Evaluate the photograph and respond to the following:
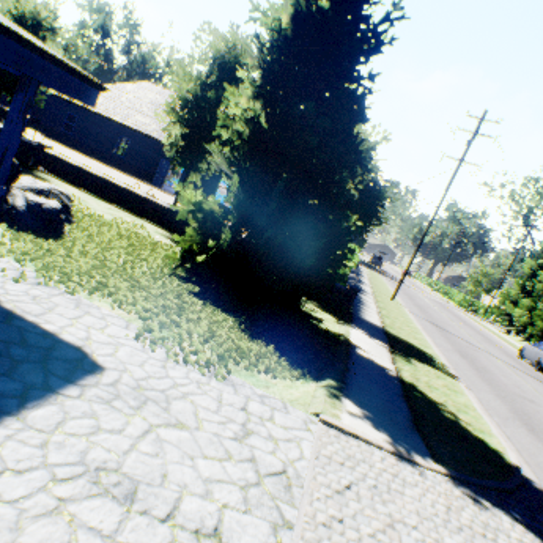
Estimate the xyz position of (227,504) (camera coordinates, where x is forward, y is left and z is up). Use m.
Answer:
(4.15, 0.37, -1.94)

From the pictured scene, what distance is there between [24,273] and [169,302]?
258 cm

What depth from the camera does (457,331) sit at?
102ft

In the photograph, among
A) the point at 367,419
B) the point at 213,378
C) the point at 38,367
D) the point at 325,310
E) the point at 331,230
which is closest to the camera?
the point at 38,367

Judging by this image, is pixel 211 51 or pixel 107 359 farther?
pixel 211 51

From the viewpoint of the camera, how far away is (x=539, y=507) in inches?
292

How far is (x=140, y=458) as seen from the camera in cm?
420

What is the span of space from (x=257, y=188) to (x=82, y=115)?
1306 inches

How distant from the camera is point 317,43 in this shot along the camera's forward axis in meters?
11.7

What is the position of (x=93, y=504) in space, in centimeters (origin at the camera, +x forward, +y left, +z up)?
(344, 125, -163)

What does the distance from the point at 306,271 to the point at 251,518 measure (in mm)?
9442

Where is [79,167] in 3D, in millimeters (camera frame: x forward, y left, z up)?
(18873, 7364, 3959)

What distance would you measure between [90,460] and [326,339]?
8442mm

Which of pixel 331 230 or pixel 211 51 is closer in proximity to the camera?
pixel 331 230

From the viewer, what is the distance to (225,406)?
5.96 metres

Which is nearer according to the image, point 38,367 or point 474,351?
point 38,367

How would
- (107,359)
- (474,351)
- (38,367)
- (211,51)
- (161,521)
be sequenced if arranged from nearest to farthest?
1. (161,521)
2. (38,367)
3. (107,359)
4. (211,51)
5. (474,351)

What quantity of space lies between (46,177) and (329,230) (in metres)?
11.9

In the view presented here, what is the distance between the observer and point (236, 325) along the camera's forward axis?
9551mm

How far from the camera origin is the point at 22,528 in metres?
2.97

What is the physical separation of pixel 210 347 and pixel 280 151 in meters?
5.51

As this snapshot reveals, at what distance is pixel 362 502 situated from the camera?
5170 mm

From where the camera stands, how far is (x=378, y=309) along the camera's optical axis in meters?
22.8
